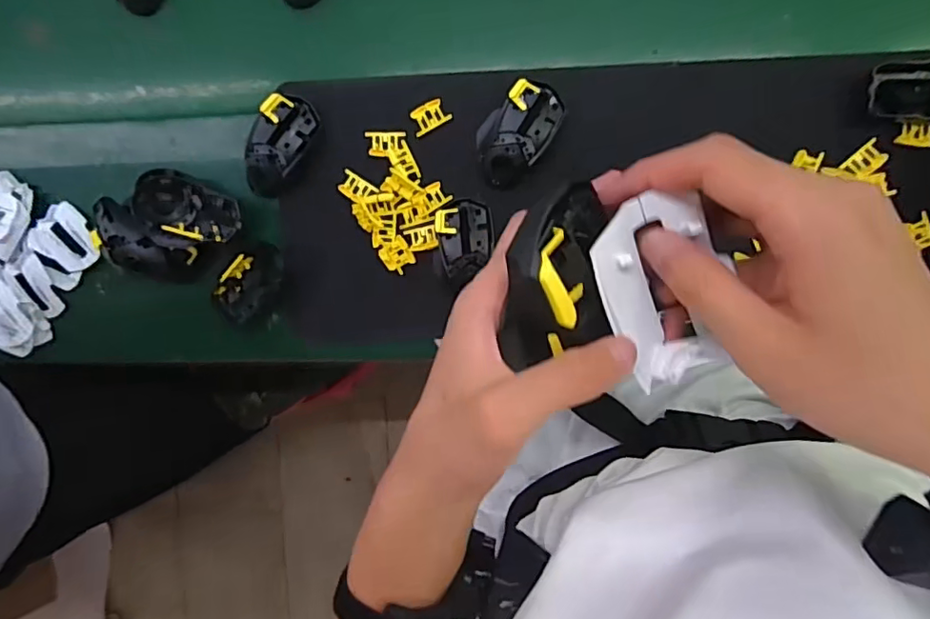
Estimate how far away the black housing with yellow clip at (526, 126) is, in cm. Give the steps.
Edge pixels: (552, 89), (484, 179)
Physical size: about 12.4 cm
Size in pixels = sqrt((552 - 484)^2 + (179 - 89)^2) = 113 px
Focal length: about 560 px
Distance = focal length * physical size / size in pixels = 560 * 12.4 / 113 = 61.5 cm
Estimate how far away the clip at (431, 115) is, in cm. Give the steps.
Edge pixels: (415, 136), (452, 114)
Physical size: about 4.8 cm
Size in pixels = sqrt((452 - 415)^2 + (136 - 114)^2) = 43 px
Distance = focal length * physical size / size in pixels = 560 * 4.8 / 43 = 62.5 cm
